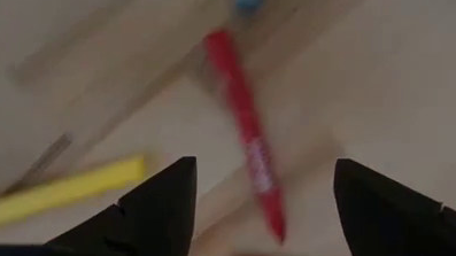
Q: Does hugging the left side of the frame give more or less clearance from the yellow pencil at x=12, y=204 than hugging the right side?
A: less
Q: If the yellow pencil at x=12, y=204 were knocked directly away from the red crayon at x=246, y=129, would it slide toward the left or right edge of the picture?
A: left
